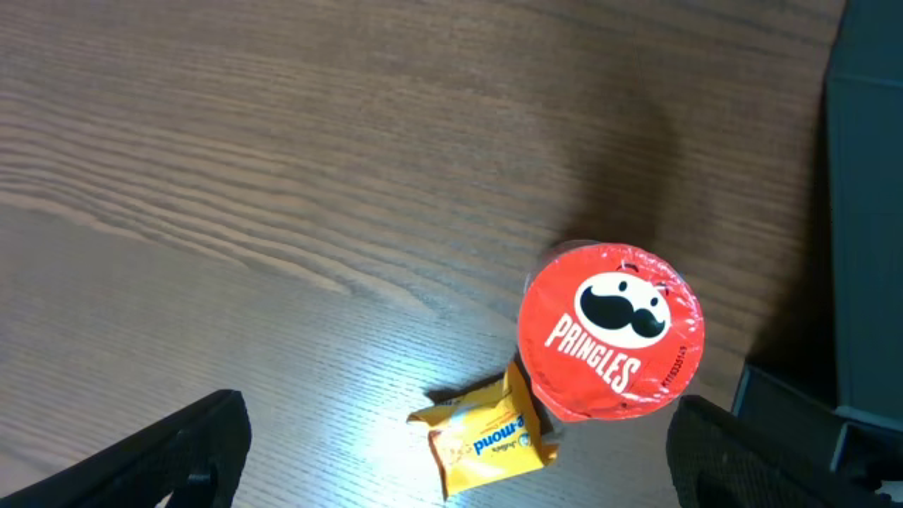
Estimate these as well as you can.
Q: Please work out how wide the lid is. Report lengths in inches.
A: Approximately 2.7in.
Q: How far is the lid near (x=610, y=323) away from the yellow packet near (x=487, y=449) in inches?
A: About 4.9in, straight-line.
